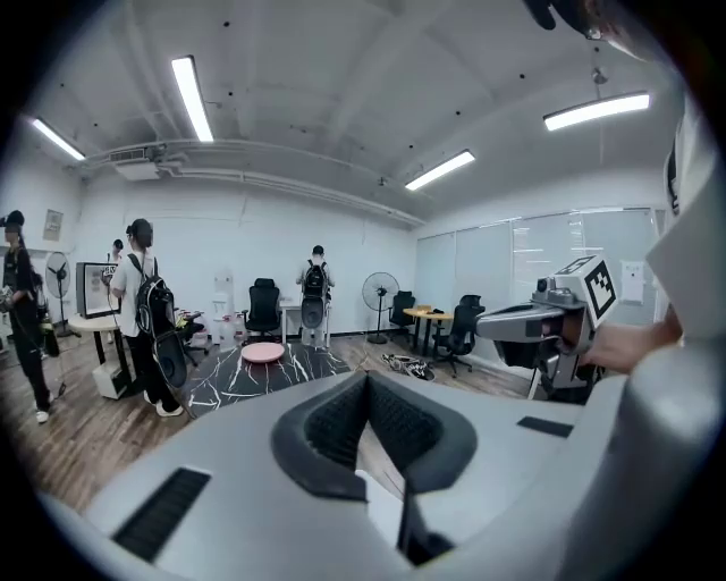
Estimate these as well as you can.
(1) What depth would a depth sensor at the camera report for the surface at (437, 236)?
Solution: Approx. 3.38 m.
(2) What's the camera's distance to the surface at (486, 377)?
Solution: Approx. 1.91 m.
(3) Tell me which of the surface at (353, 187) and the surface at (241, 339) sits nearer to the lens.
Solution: The surface at (241, 339).
